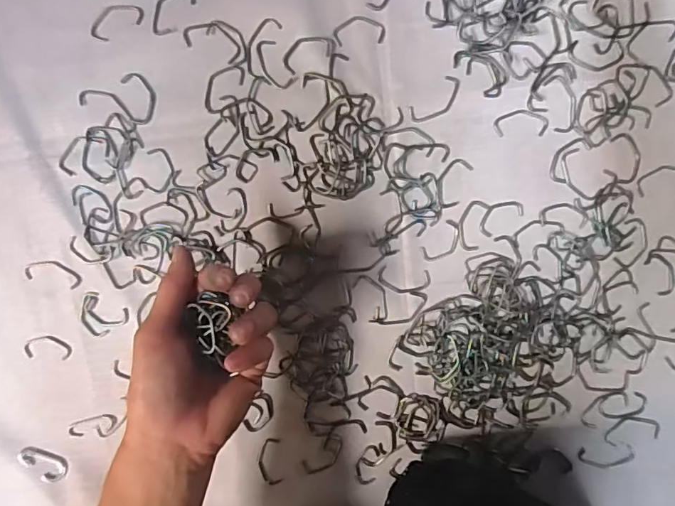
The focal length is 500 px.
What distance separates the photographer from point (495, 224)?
0.35 m

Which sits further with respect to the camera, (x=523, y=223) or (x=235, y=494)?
(x=235, y=494)

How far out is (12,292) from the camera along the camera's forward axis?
37.5cm

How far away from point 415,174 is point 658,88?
0.570 ft

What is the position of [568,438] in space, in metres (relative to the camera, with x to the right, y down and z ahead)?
(0.174, 0.139, 0.377)

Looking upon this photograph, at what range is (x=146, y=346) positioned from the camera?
0.28 metres

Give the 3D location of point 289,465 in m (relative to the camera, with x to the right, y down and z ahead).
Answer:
(-0.037, 0.165, 0.393)

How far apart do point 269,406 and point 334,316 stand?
0.09 meters

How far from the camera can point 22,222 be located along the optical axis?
36.0 centimetres

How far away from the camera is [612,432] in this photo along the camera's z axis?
0.38 meters

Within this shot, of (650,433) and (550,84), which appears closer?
(550,84)

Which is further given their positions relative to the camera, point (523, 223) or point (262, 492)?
point (262, 492)

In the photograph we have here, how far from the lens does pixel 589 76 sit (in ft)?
1.09

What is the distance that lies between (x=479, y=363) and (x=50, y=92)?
359 millimetres

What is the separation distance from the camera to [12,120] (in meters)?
0.35

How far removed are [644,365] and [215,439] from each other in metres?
0.31

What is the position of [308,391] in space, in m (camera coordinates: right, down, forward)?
(-0.022, 0.104, 0.379)

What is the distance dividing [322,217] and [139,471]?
0.19m

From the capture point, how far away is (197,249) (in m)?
0.36

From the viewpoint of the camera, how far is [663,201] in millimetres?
345

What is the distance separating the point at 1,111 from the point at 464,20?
1.074 ft
